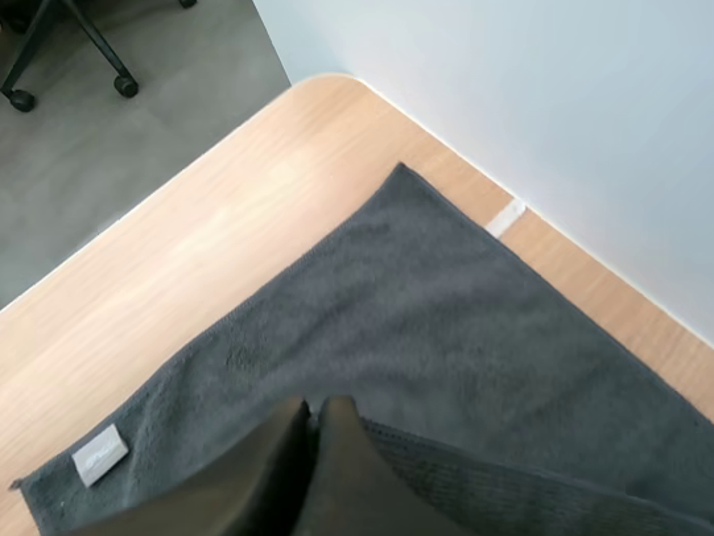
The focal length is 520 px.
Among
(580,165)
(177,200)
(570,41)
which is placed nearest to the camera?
(570,41)

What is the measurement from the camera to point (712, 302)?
0.854 feet

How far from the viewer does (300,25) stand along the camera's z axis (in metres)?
0.450

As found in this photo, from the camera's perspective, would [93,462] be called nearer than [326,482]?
No

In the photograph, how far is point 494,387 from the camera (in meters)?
0.298

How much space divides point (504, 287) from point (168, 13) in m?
1.784

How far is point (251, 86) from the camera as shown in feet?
4.869

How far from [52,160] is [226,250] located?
4.732 ft

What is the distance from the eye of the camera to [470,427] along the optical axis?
0.291 m

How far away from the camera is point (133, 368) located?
0.358m

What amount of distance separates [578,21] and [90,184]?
152.1 cm

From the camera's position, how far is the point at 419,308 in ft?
1.079

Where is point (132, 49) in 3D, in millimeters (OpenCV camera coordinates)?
(-721, -704, 1685)

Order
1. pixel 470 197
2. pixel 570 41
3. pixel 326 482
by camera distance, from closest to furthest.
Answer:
1. pixel 326 482
2. pixel 570 41
3. pixel 470 197

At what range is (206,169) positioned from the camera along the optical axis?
1.387 feet

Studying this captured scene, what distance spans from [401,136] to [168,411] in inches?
10.11

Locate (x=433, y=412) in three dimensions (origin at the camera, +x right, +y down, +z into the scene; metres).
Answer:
(0.045, 0.085, 0.299)

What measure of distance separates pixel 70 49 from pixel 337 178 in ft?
5.867

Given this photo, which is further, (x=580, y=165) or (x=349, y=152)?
(x=349, y=152)

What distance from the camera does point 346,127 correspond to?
412 mm

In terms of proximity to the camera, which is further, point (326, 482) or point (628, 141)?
point (628, 141)

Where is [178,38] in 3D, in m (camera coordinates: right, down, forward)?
(-0.563, -0.726, 1.654)

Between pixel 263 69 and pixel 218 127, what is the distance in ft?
0.735
